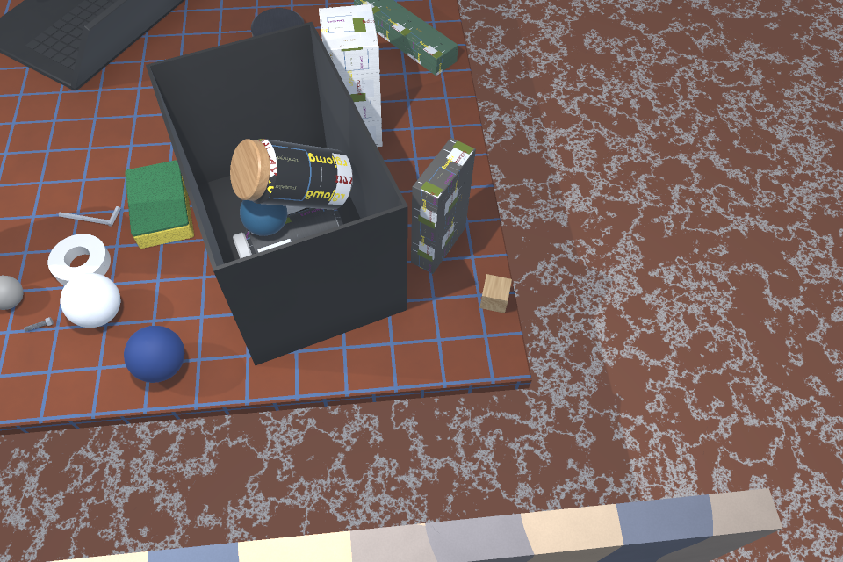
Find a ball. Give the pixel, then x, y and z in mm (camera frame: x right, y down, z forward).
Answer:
[90, 300], at (-390, 23, 828)

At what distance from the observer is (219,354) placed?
86.2cm

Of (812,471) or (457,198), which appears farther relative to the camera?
(812,471)

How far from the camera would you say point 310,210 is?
2.952ft

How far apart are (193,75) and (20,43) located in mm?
476

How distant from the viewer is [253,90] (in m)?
0.894

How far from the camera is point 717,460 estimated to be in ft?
4.872

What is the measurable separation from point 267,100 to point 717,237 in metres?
1.291

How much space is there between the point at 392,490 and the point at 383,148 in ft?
2.431

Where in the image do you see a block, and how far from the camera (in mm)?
(495,293), 877 mm

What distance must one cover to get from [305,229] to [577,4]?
1.698 m

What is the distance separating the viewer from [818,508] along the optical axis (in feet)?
4.719

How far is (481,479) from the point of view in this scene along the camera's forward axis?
4.769 feet

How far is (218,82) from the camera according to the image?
2.827ft

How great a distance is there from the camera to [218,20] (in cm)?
117.1

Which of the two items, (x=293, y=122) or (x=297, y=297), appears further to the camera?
(x=293, y=122)

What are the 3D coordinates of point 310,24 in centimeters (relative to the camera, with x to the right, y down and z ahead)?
(-13.4, -30.9, 84.7)

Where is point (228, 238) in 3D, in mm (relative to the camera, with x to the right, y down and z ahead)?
(-259, -57, 946)

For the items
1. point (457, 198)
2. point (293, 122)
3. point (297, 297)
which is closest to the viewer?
point (297, 297)
